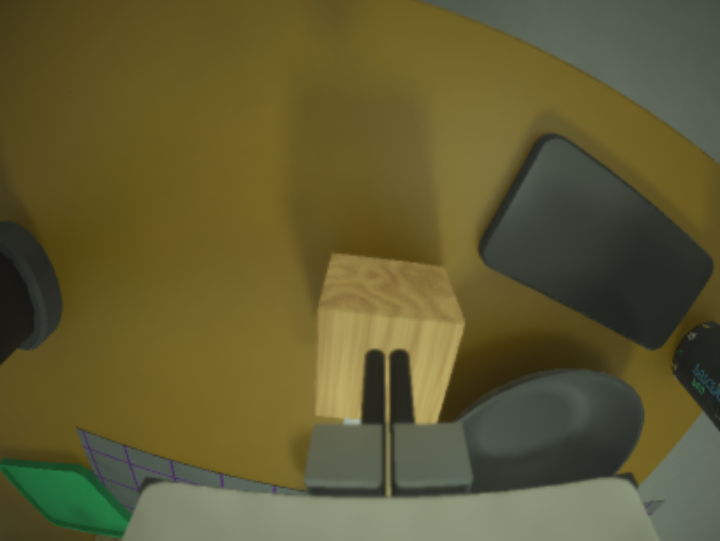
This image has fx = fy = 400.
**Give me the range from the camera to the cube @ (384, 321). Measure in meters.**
0.149m from the camera.

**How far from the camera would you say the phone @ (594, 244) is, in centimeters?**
It's about 18.2cm away.

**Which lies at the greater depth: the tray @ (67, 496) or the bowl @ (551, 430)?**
The tray sits farther back.

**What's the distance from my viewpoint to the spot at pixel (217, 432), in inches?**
About 10.0in from the camera.

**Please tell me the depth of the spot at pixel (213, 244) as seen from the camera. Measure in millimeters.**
Roughly 199mm.

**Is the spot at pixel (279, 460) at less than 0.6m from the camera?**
Yes

